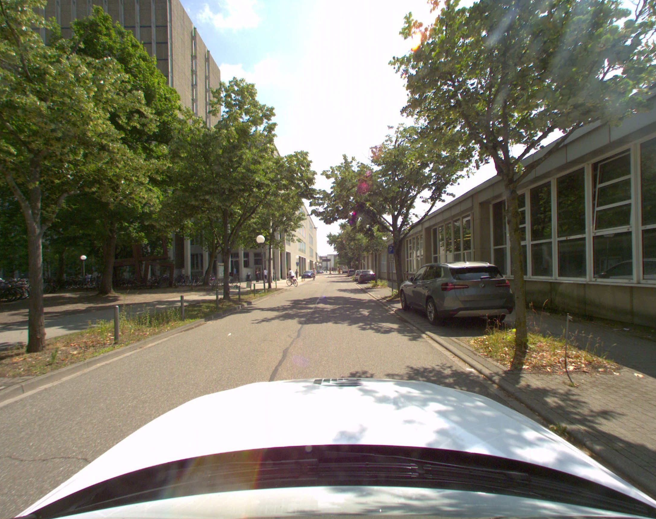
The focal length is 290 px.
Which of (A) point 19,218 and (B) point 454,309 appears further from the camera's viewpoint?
(A) point 19,218

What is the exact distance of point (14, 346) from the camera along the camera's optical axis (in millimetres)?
5786

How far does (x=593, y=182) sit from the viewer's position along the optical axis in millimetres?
7470

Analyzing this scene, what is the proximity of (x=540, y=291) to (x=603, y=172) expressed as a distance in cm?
362

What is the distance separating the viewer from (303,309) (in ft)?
38.0

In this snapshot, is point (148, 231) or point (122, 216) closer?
point (122, 216)

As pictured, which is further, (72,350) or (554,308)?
(554,308)

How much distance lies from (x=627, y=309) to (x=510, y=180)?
443 centimetres

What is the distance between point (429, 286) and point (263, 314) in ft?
19.1

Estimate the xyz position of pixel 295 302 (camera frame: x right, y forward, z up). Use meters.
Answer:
(-1.55, 14.10, -2.08)

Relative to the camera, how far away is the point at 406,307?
34.1 feet

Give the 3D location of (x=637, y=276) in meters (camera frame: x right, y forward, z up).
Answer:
(6.81, 6.26, -0.38)

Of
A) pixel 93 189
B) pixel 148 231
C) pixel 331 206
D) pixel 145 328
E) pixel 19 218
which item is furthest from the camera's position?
pixel 19 218

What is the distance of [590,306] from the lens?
727cm

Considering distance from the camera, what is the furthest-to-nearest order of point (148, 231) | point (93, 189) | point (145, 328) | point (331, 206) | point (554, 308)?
point (148, 231)
point (331, 206)
point (554, 308)
point (145, 328)
point (93, 189)

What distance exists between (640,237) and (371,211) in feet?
34.8

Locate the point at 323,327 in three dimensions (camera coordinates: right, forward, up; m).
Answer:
(-0.10, 7.70, -1.78)

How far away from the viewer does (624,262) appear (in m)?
6.57

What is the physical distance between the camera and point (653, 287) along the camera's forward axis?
5.81 meters

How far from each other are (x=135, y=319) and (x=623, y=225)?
1305 centimetres

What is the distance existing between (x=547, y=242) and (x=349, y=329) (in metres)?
7.09

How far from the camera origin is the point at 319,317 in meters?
9.41

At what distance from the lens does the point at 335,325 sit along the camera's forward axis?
7.91 meters
